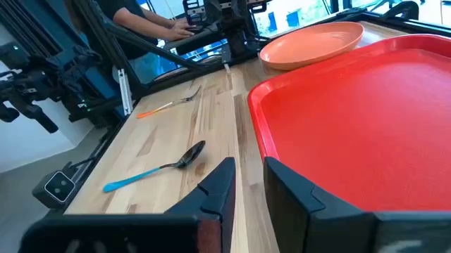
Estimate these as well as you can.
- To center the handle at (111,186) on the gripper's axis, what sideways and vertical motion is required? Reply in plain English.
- 220 mm to the left and 185 mm down to line up with the handle at (111,186).
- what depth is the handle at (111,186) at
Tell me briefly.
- Estimated at 403 mm.
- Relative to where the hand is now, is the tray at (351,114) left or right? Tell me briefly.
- right
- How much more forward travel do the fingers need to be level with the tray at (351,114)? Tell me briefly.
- 233 mm or so.
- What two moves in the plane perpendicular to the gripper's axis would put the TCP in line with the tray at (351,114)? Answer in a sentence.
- In the end effector's frame, pointing the fingers straight at the tray at (351,114) calls for a shift of 172 mm to the right and 48 mm down.
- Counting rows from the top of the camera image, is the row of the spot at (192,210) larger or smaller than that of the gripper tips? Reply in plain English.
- The row number is larger for the spot at (192,210).
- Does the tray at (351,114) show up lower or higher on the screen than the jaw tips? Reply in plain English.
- The tray at (351,114) is higher in the camera image.
